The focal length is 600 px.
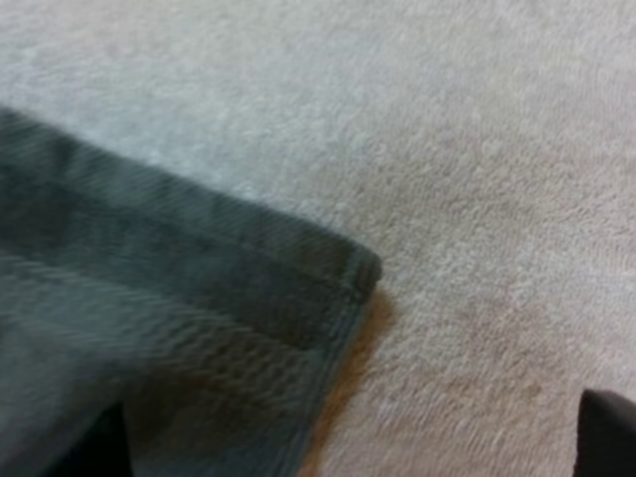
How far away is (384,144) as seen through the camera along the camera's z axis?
0.272m

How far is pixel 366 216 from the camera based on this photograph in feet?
0.866

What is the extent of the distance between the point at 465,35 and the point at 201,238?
0.522 feet

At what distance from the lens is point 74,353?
0.229m

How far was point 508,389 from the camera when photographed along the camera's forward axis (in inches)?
10.24

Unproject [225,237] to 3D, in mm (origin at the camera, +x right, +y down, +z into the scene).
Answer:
(-41, -5, 250)

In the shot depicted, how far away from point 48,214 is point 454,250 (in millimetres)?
169

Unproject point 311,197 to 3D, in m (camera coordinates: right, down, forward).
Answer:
(-0.006, -0.022, 0.261)

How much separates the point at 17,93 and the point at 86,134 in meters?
0.032

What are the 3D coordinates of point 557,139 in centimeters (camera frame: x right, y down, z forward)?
(11.0, -5.1, 28.9)

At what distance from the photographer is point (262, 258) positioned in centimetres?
25.1

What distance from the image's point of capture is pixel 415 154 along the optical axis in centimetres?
27.4

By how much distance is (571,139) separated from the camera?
291 mm

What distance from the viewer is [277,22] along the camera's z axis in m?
0.274

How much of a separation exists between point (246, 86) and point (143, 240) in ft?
0.266

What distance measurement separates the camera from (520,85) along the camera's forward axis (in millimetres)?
291

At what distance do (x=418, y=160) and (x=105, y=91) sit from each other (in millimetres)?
137

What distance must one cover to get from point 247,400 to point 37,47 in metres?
0.169
